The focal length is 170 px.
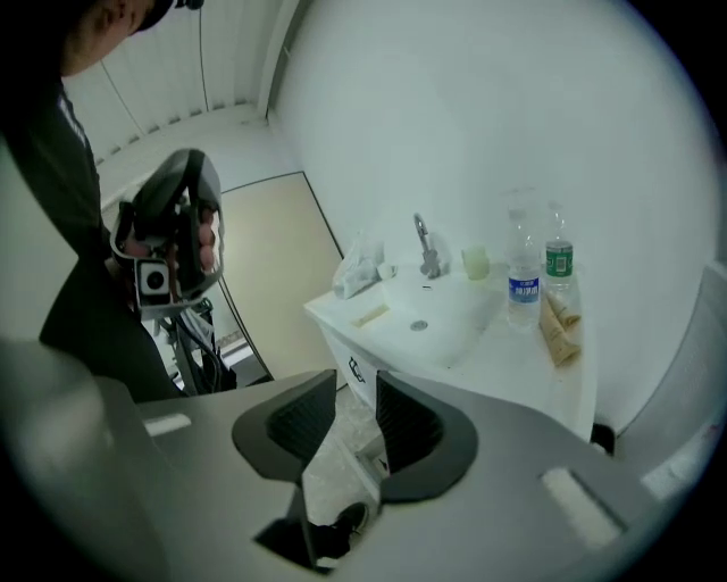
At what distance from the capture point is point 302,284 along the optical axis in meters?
1.251

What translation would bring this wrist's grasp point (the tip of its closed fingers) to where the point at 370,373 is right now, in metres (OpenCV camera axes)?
(0.042, 0.260, 0.490)

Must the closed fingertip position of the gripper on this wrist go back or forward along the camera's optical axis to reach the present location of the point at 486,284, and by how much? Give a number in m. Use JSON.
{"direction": "forward", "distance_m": 0.373}

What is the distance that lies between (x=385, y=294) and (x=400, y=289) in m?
0.119

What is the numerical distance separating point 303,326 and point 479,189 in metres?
1.281

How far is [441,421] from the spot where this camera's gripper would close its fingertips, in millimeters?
66

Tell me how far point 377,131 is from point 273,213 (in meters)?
0.971

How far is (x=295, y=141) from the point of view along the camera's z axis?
45.98 inches

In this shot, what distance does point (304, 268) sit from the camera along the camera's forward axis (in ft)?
4.162

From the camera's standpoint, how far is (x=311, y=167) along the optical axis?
1171 mm

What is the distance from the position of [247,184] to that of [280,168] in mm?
428

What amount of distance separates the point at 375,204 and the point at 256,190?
1.038 metres

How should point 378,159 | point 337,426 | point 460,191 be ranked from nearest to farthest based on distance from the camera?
1. point 460,191
2. point 378,159
3. point 337,426

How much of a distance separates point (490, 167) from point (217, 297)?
7.341 feet

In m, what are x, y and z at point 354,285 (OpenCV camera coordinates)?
(-0.033, -0.015, 0.858)

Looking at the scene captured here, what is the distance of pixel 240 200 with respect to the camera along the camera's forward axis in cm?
109.5

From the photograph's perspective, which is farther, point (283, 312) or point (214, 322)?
point (214, 322)

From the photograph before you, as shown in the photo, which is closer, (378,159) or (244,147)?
(378,159)

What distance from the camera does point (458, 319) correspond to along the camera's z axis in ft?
1.794

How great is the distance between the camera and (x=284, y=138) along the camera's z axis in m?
1.290

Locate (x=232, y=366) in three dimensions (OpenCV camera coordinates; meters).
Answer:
(-1.355, 0.816, 1.459)

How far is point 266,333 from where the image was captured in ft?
3.668

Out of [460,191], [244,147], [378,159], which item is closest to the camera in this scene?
[460,191]

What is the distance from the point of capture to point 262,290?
113.2 cm

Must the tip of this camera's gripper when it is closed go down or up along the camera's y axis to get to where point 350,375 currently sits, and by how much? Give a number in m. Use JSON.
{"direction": "down", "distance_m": 0.448}

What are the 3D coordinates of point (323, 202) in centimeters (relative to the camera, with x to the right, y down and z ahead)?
(-30.5, -68.6, 126.7)
